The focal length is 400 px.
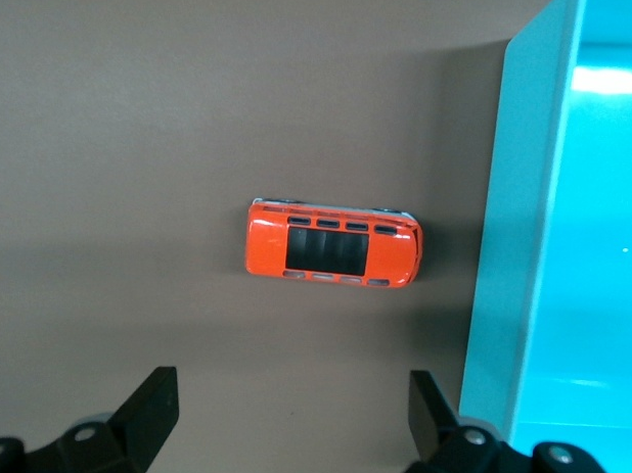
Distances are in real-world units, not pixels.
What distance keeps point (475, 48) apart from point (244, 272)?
0.236 m

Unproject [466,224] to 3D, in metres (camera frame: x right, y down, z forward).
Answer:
(0.115, -0.009, 0.299)

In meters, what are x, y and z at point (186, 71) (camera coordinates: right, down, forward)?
(-0.093, -0.119, 0.284)

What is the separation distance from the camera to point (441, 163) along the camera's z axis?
0.957ft

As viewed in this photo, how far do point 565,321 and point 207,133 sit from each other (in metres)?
0.315

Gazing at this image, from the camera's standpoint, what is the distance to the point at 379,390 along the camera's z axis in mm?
327

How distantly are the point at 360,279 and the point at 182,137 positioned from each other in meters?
0.167

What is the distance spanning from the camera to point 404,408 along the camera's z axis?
12.96 inches

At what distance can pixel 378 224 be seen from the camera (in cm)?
25.1

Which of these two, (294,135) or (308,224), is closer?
(308,224)

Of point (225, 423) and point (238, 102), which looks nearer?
point (238, 102)

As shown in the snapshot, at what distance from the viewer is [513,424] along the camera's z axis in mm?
161

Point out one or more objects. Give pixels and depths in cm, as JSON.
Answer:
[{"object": "bus", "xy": [331, 243], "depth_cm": 24.9}, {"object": "box wall", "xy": [513, 243], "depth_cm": 20.1}]

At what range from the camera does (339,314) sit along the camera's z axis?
31.6 cm

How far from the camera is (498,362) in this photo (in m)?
0.201

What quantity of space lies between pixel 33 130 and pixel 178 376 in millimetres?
220

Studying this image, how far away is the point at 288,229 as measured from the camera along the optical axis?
24.8 centimetres
